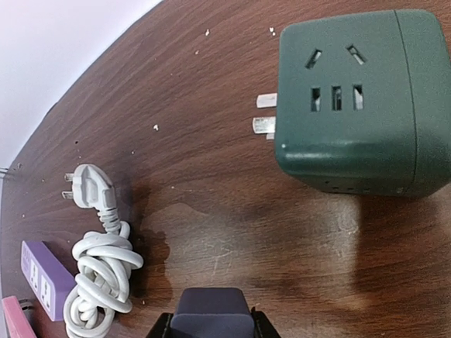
### If a box is put right beside the green cube socket at (363,120) on its right-hand side in the picture, is it horizontally closer to the dark grey plug at (212,325) than the green cube socket at (363,120) is?
no

### Imagine looking back at the camera from the far side of the scene. Would the dark grey plug at (212,325) be on your right or left compared to the green cube socket at (363,120)?
right

